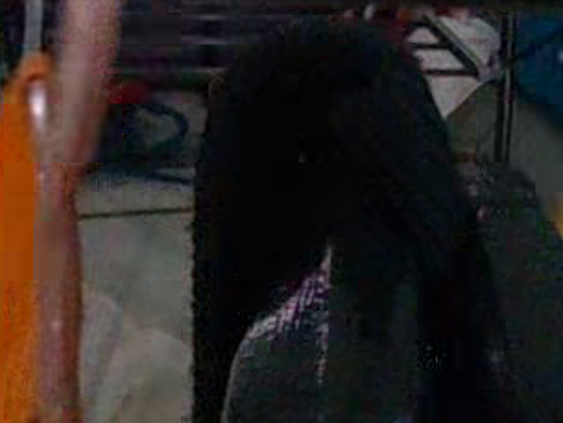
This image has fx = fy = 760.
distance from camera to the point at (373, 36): 7.8 cm
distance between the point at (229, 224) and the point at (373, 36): 2.6 cm
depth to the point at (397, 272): 6.7 cm
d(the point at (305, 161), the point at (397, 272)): 2.2 cm
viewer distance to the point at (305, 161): 8.4 cm
